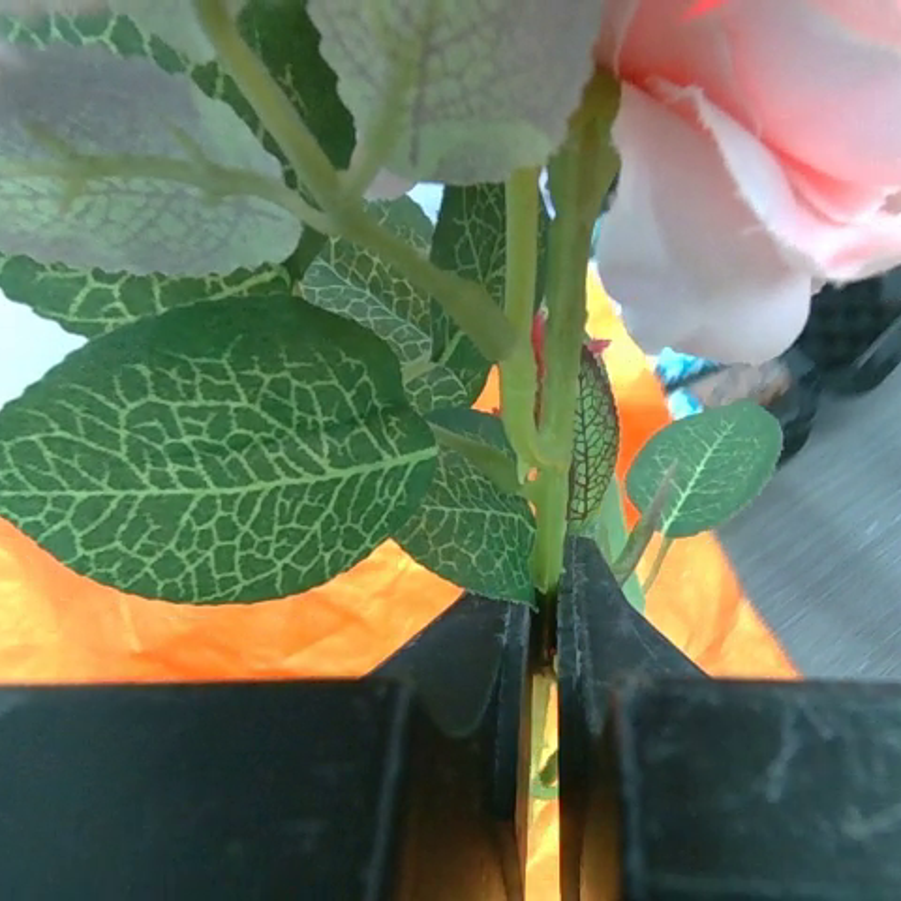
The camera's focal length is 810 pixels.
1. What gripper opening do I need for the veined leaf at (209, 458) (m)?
0.041 meters
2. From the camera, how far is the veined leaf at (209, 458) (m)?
0.087 meters
